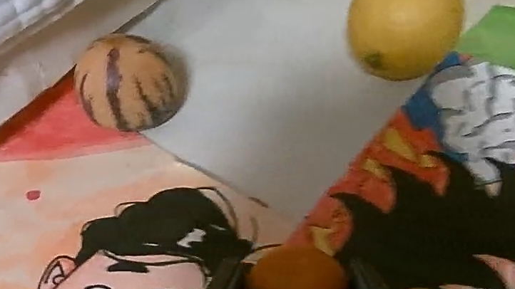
Which side of the striped nut-like fruit at <130, 88> is the lemon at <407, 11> not on, right or left?
left

If this photo were mirrored horizontally, which would appear on the right, the lemon or the striped nut-like fruit at <130, 88>?
the striped nut-like fruit

